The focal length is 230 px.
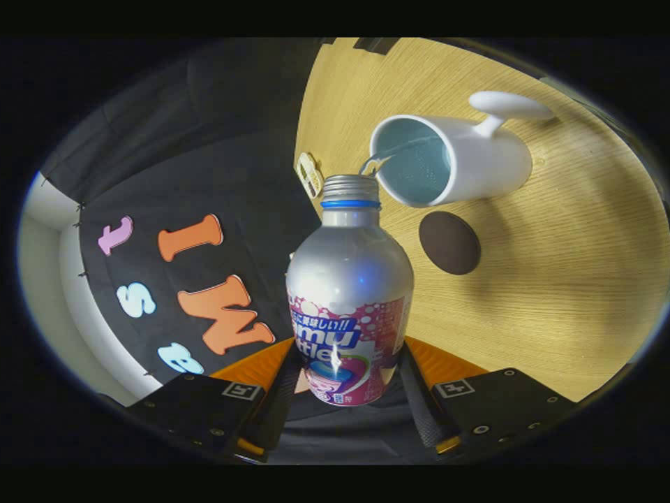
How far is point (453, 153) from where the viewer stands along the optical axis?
0.09m

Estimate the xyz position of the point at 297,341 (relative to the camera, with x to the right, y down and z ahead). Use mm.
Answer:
(-21, 56, 115)

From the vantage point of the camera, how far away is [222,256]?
0.64 metres

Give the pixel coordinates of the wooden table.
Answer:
[560, 293]

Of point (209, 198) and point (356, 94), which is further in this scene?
point (209, 198)

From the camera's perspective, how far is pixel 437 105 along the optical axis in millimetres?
153

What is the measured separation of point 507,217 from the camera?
14.2 cm

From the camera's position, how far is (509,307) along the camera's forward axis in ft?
0.56

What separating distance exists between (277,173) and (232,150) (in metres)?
0.18

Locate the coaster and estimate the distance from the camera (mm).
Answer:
[450,242], 212 mm

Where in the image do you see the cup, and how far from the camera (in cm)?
(468, 164), 9.2 cm

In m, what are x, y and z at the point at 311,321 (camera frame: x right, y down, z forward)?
(-0.011, 0.037, 0.100)

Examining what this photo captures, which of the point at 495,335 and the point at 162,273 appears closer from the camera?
the point at 495,335

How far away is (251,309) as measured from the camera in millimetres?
663

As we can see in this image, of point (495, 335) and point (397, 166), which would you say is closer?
point (397, 166)

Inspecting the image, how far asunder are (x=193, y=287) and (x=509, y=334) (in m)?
0.76

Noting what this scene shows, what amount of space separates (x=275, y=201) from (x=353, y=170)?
1.304ft

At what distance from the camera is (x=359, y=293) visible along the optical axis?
0.09 meters

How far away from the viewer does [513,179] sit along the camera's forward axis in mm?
108

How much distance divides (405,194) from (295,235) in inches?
23.20

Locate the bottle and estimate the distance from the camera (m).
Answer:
(350, 279), 0.092 m
